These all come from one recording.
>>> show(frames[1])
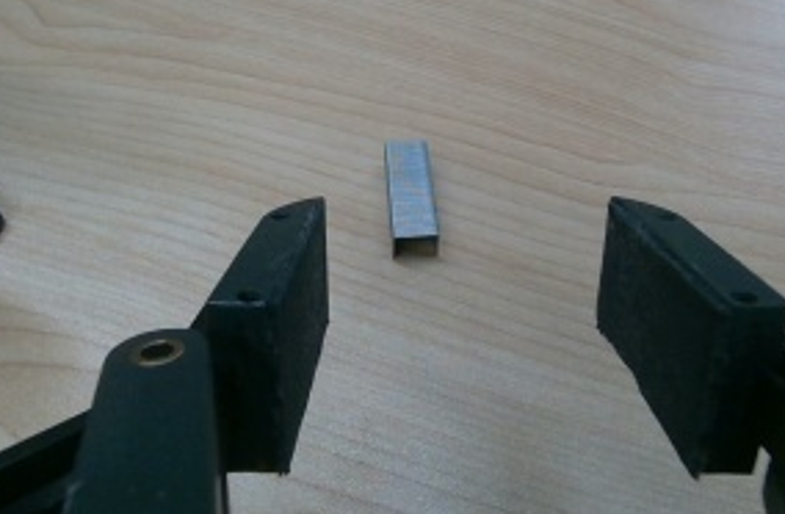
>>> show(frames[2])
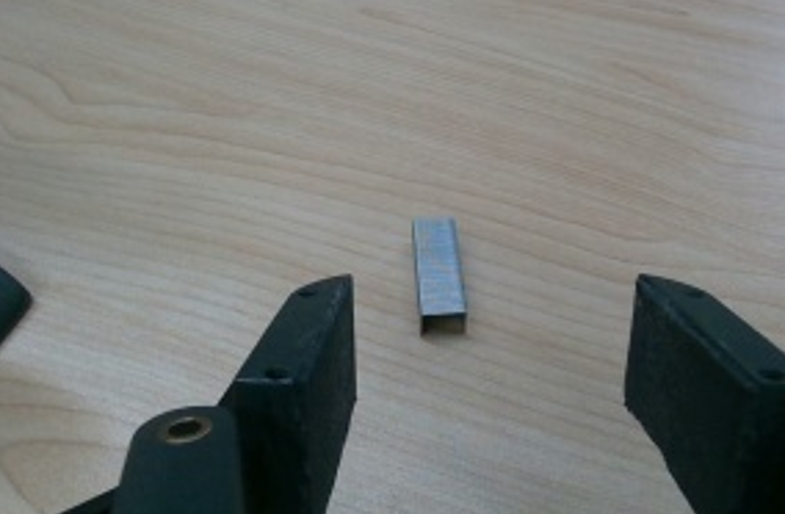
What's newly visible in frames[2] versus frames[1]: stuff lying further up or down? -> Up.
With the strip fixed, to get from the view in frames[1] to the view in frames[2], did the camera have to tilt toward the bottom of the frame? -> No.
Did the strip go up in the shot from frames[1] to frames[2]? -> No.
